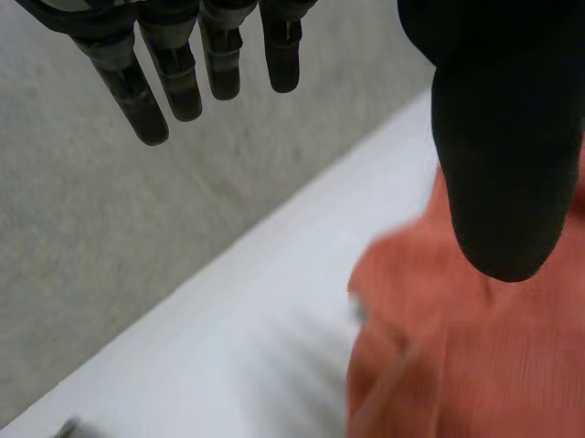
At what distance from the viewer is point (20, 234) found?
0.572 meters

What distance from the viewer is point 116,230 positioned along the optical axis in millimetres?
636

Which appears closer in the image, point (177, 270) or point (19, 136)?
point (19, 136)

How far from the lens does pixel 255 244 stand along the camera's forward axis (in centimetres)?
66.4

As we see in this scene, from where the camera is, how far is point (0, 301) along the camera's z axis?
570mm

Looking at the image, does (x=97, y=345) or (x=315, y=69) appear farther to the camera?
(x=315, y=69)

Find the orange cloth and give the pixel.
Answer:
[466, 356]

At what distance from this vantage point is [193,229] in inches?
27.56

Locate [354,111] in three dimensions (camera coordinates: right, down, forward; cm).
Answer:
(14.3, -26.0, 84.3)

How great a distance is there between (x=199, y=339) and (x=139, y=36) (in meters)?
0.525

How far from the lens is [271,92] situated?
0.743 m

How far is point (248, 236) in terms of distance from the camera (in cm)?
72.6

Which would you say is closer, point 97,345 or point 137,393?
point 137,393

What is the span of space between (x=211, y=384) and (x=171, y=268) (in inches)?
13.86

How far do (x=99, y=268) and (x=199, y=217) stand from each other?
198 mm

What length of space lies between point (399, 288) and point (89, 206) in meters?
0.536

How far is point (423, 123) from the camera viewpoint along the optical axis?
722mm

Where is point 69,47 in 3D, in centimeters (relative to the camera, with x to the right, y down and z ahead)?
(-36.2, -28.3, 57.6)
